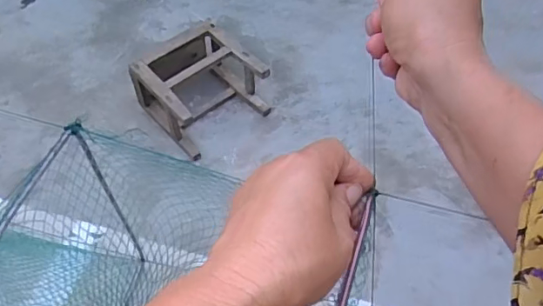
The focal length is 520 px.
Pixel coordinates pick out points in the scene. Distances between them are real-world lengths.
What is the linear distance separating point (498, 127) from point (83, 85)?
1.602 meters

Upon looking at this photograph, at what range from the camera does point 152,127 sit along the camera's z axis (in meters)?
1.631

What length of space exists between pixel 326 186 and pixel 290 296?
0.058 meters

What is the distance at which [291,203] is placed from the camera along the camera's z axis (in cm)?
24.6

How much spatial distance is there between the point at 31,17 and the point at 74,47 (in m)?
0.285

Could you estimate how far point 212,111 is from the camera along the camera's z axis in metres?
1.626

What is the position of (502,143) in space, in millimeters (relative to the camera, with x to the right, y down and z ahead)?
(105, -4, 238)

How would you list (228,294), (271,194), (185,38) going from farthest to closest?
(185,38) → (271,194) → (228,294)

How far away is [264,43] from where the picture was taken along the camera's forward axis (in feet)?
5.869

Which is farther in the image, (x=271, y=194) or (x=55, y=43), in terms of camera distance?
(x=55, y=43)

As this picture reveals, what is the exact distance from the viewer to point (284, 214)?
0.801ft

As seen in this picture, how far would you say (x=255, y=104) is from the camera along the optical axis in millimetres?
1621

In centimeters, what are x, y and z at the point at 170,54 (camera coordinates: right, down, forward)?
(-30.9, -30.4, 160.8)

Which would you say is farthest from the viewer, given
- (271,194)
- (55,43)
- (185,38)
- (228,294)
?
(55,43)

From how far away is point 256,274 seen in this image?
0.739 feet

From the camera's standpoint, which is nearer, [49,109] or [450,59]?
[450,59]

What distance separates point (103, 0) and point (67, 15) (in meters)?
0.139

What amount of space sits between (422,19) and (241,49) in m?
1.301

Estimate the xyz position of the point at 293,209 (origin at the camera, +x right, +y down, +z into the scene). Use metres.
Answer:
(0.010, 0.027, 0.245)

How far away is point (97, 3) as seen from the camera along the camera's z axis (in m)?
1.916

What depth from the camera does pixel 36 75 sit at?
1.733 meters

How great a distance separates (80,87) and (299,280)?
158.1 centimetres
